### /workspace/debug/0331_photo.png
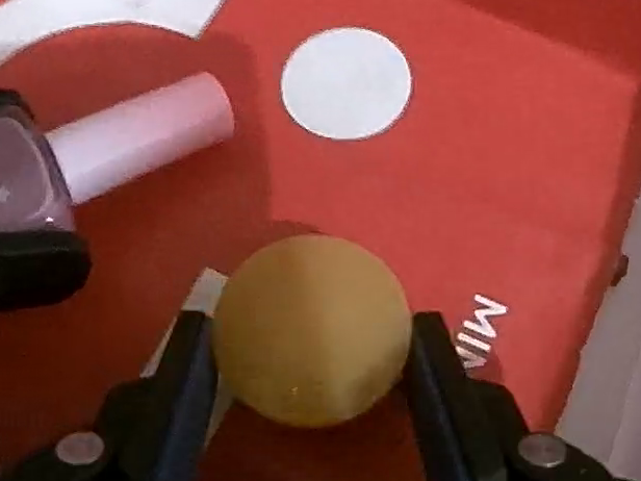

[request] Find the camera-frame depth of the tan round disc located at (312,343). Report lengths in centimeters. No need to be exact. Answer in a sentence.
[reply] The tan round disc located at (312,343) is at a depth of 11cm.
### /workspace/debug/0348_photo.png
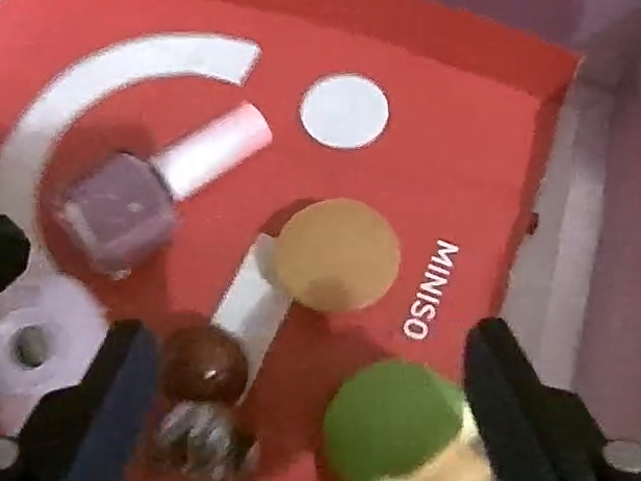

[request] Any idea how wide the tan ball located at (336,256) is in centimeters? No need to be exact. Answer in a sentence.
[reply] The tan ball located at (336,256) has a width of 4cm.
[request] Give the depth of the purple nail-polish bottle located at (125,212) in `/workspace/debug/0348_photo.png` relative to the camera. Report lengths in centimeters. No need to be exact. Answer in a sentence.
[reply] The range from the camera to the purple nail-polish bottle located at (125,212) in `/workspace/debug/0348_photo.png` is 20cm.
